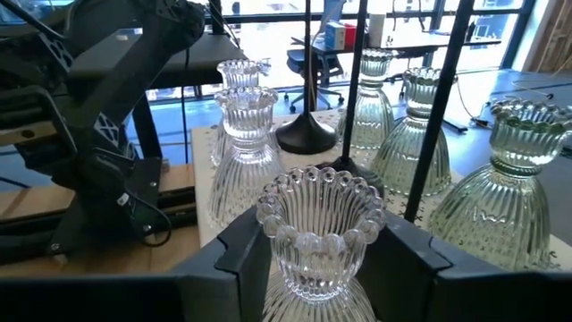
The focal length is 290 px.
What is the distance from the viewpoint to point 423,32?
2523mm

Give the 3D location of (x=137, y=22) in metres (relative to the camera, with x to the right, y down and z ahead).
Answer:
(-0.212, -0.189, 0.392)

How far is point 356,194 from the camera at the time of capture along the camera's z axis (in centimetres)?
9.4

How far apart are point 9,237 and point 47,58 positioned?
243 millimetres

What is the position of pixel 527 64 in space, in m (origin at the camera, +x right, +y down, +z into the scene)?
(3.474, -1.424, 4.229)

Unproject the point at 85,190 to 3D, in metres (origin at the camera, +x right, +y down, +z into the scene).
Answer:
(-0.254, 0.036, 0.351)

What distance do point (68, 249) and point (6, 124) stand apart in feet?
0.754

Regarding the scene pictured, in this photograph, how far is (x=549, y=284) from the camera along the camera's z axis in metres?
0.035

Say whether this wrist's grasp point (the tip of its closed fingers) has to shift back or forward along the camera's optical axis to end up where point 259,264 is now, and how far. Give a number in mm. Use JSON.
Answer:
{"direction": "back", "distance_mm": 30}

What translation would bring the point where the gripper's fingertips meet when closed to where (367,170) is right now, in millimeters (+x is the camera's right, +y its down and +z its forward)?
(54, -11, 139)

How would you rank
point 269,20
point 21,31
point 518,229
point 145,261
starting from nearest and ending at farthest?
1. point 518,229
2. point 21,31
3. point 145,261
4. point 269,20

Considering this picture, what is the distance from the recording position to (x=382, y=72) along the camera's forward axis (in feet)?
0.955

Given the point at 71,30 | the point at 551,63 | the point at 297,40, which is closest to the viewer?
the point at 71,30

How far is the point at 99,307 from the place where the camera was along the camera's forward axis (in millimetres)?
34

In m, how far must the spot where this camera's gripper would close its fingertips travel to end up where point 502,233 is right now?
0.120

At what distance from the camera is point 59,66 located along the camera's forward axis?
29.6 centimetres

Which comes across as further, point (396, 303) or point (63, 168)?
point (63, 168)

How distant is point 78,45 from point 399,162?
360mm

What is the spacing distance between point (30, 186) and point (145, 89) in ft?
0.968

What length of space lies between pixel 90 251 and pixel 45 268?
49mm

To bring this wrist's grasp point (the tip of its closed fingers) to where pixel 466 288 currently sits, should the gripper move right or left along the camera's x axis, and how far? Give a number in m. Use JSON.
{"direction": "right", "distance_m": 0.019}

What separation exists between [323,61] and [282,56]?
1.104 m

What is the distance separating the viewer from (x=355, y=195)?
3.71 inches

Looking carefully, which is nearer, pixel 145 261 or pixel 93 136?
pixel 93 136

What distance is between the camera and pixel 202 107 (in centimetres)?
295.8

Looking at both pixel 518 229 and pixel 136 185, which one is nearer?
pixel 518 229

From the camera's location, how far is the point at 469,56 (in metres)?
3.982
